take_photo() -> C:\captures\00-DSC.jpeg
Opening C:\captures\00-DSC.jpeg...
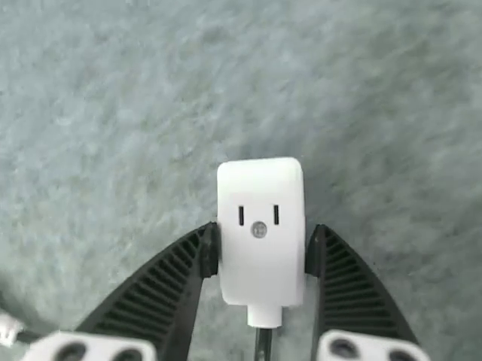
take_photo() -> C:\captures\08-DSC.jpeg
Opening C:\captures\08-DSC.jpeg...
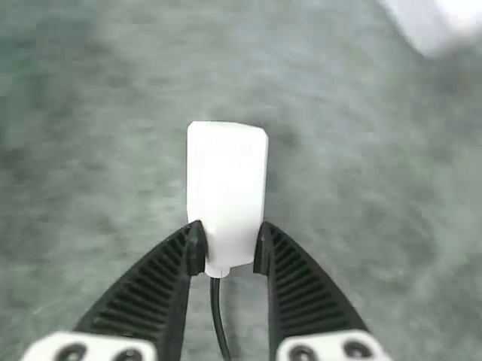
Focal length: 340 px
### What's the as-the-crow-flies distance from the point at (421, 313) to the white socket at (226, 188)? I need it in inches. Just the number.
4.2

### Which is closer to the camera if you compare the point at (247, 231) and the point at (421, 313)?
point at (247, 231)

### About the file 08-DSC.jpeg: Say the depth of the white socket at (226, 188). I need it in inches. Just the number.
4.5

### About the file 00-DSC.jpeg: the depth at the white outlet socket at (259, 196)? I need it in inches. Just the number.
4.6

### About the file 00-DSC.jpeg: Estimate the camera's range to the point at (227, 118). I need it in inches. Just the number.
5.8

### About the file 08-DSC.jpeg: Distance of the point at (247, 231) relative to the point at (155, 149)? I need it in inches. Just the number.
1.9

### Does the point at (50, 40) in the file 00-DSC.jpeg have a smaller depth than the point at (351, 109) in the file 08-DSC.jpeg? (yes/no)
no

